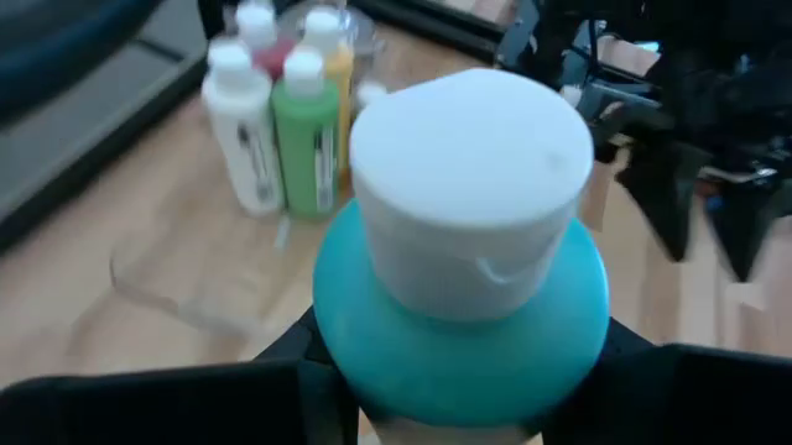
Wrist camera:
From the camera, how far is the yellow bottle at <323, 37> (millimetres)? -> 301
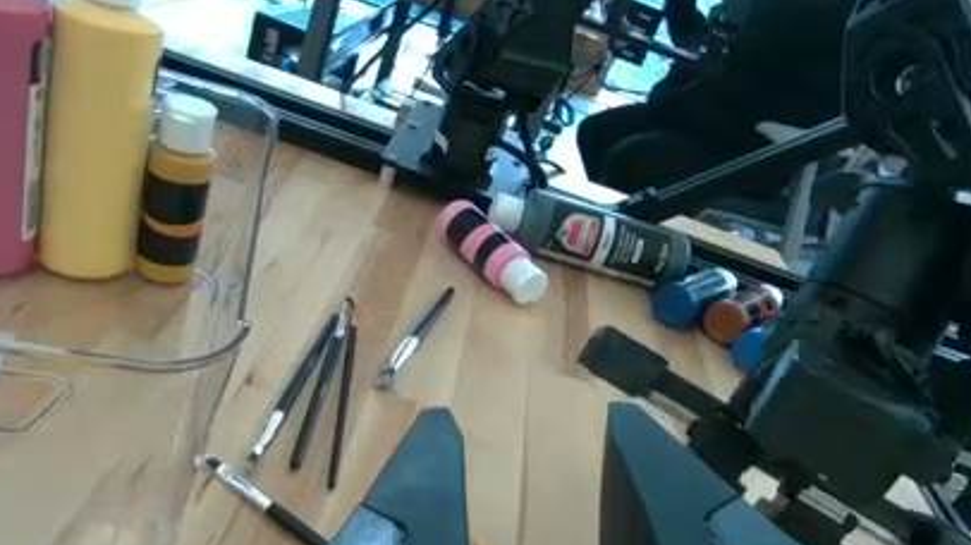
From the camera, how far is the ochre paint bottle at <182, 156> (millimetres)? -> 400
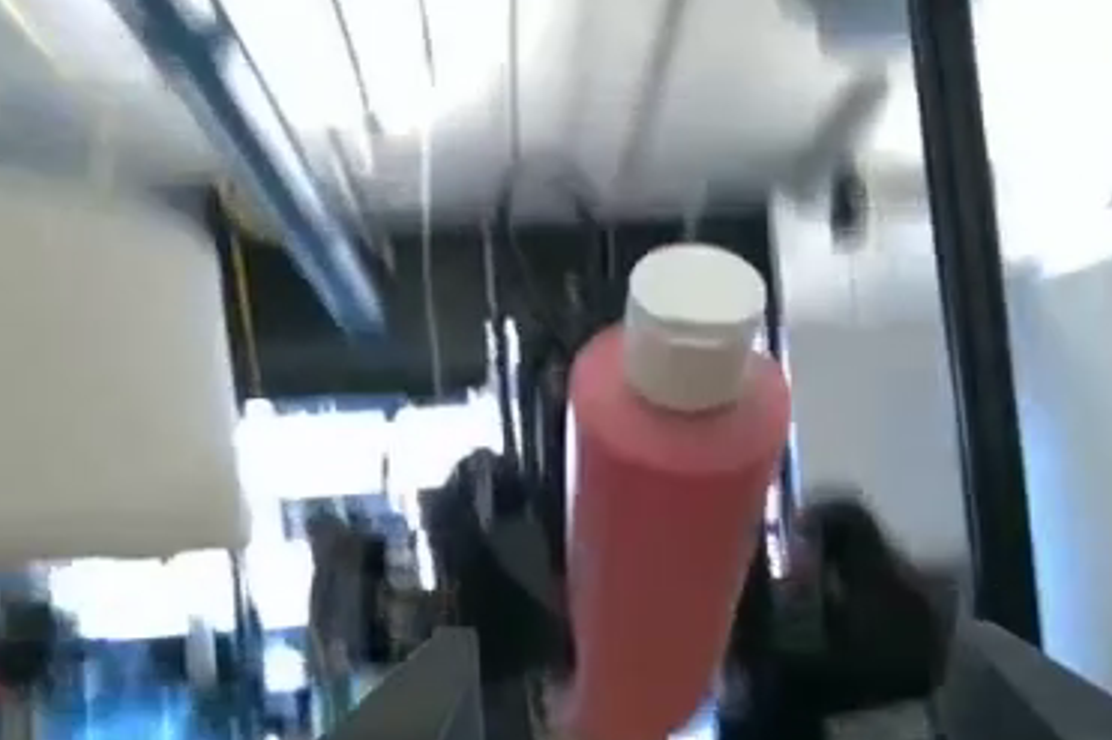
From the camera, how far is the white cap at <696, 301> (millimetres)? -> 187
